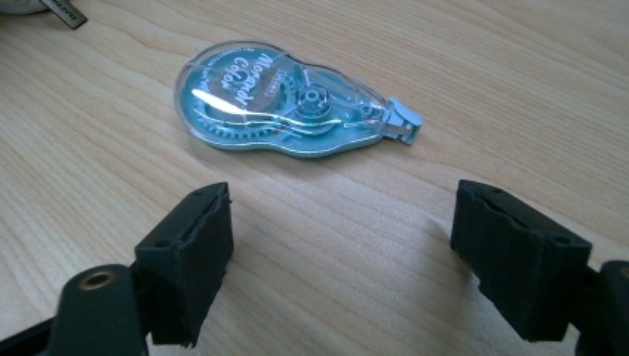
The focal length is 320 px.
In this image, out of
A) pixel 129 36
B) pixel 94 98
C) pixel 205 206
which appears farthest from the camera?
pixel 129 36

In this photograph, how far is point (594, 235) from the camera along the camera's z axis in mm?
106

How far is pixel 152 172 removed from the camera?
0.391 ft

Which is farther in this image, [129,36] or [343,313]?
[129,36]

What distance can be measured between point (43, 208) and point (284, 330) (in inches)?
3.72

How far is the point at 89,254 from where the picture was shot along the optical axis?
0.104 metres

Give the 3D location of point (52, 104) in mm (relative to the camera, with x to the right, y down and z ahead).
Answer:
(-111, -31, 136)

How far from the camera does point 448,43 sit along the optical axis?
15.5 cm

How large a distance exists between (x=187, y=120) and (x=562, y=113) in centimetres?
15.1

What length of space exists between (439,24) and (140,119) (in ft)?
0.488

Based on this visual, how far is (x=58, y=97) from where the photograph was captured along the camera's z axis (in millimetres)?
138

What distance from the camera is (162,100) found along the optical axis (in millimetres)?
137

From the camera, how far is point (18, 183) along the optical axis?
117mm

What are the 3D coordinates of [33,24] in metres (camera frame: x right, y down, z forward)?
(-0.143, -0.078, 0.164)

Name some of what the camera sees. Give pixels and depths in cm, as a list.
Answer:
- correction tape dispenser (290, 104): 11.8 cm

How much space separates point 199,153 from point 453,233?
94 mm

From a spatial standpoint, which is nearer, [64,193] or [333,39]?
[64,193]

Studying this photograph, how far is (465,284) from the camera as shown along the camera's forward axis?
0.099m
